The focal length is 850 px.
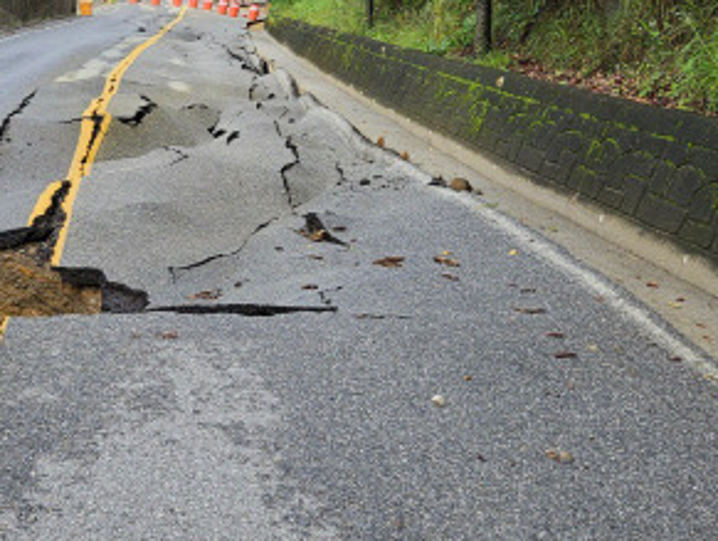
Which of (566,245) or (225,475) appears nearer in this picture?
(225,475)

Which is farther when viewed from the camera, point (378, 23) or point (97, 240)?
point (378, 23)

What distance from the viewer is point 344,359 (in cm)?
359

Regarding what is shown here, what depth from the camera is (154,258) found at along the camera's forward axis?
15.3 ft

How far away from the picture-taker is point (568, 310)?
4.34 m

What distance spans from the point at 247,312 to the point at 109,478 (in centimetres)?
150

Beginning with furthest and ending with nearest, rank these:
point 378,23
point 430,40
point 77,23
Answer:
point 77,23 > point 378,23 > point 430,40

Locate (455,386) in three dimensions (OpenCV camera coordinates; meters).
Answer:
(0.35, 0.43, 3.46)

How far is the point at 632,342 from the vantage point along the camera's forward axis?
403cm

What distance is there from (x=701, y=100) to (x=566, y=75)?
2.66 metres

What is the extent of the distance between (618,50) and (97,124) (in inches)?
197

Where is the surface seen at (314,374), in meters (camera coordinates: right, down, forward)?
(-0.19, 0.40, 3.44)

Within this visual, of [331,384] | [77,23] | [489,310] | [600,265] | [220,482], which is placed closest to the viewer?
[220,482]

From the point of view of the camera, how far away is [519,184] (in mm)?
6912

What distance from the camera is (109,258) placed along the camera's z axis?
4.57 m

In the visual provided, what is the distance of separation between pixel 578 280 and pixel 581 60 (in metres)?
4.86

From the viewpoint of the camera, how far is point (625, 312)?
4.37 meters

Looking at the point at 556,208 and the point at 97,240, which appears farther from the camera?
the point at 556,208

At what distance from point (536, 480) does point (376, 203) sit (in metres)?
3.41

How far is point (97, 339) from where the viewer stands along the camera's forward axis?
352cm

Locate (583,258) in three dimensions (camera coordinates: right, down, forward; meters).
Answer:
(1.25, -0.10, 5.19)

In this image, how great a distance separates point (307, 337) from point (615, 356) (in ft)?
4.22
